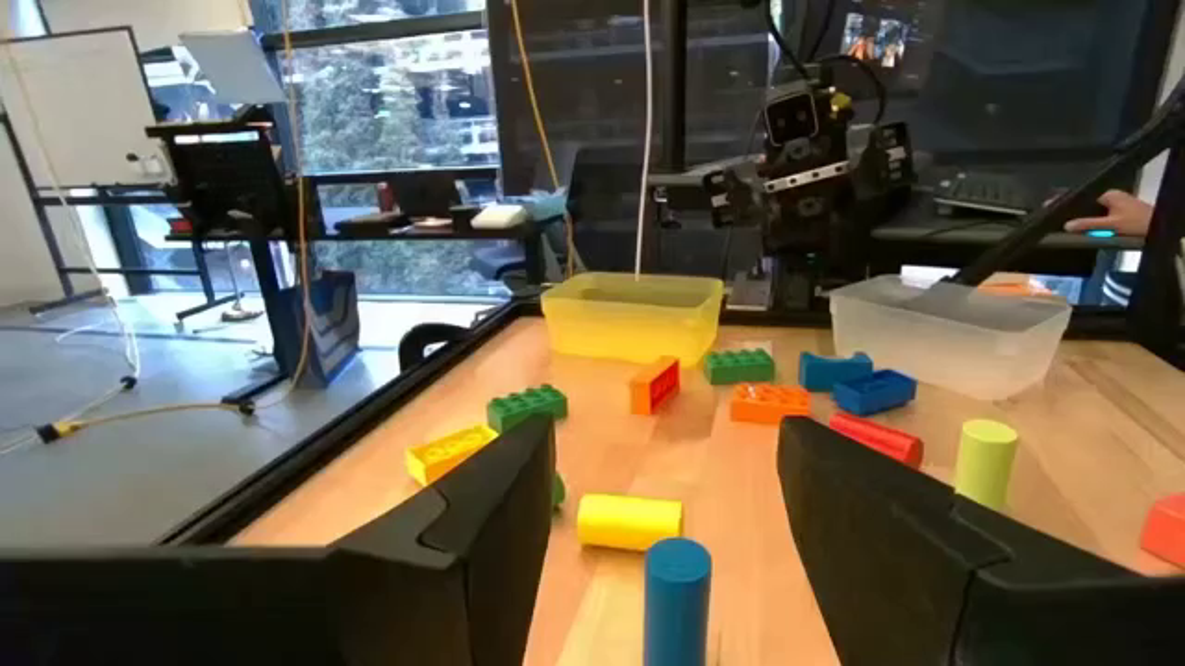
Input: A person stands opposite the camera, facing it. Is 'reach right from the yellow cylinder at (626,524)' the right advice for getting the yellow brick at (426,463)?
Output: Yes.
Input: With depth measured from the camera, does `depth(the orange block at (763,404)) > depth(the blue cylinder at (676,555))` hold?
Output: Yes.
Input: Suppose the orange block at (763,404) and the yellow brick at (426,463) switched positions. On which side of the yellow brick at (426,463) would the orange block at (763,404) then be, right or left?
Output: Left.
